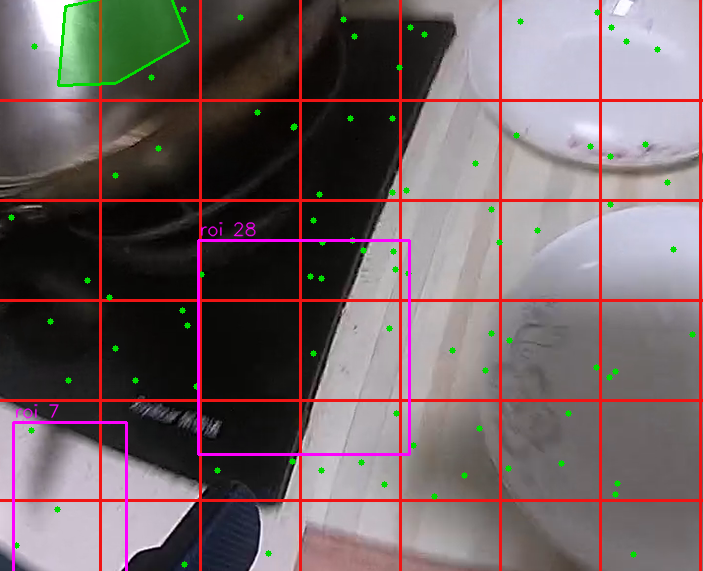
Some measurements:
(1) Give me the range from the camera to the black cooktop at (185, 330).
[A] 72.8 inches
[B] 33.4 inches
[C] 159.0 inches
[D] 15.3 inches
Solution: D
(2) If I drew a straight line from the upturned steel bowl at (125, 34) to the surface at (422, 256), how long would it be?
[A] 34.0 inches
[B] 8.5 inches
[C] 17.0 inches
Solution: B
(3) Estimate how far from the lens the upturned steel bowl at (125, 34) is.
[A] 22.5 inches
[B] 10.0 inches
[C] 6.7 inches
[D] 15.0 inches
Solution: B
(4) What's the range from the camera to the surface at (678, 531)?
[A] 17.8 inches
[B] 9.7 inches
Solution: B
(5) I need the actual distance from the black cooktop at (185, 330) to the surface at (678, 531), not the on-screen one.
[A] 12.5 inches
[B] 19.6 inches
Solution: A
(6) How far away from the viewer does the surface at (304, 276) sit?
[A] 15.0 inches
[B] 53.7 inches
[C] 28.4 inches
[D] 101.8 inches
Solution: A
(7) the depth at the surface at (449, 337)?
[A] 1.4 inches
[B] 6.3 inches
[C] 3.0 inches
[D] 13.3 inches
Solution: D
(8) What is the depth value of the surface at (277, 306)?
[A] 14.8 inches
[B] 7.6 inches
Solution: A
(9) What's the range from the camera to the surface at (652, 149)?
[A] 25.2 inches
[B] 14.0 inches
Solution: B
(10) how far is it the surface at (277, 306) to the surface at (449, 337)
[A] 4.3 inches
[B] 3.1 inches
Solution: A
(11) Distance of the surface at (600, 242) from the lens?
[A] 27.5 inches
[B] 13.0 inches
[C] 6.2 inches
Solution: B
